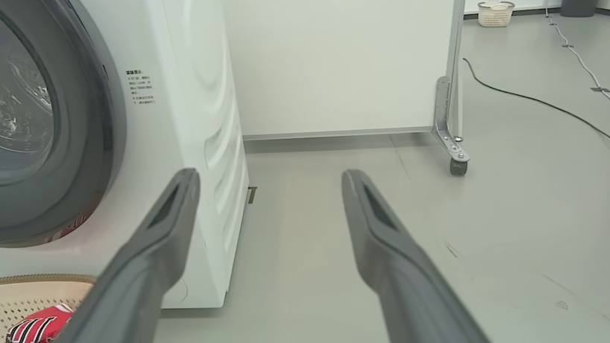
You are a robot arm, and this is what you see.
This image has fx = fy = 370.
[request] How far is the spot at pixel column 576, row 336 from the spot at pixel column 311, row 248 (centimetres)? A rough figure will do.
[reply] 41 cm
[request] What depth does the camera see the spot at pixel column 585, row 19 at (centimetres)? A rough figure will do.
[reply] 210 cm
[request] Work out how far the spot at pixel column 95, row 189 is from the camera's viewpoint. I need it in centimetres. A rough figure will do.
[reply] 42 cm
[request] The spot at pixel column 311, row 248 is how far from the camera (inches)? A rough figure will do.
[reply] 28 in
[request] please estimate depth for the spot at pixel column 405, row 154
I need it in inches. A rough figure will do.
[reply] 39 in
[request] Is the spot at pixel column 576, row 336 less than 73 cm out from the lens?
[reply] yep
